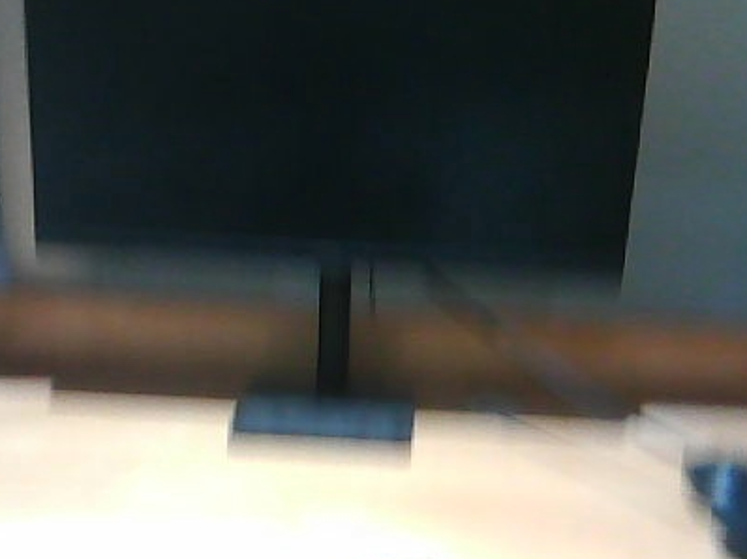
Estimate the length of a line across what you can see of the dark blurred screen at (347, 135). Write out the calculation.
True span ≈ 56.1 cm
Endpoints: (32, 135), (639, 135)
Apparent span = 639 − 32 = 607 px
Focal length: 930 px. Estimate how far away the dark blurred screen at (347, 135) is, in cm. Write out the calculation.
Distance = focal length × true span ÷ apparent span = 930 × 56.1 ÷ 607 = 86.0 cm
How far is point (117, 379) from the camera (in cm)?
103.7
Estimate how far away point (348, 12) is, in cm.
84.2
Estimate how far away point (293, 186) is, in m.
0.88
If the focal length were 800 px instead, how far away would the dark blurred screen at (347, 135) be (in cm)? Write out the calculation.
Distance = focal length × true span ÷ apparent span = 800 × 56.1 ÷ 607 = 73.9 cm
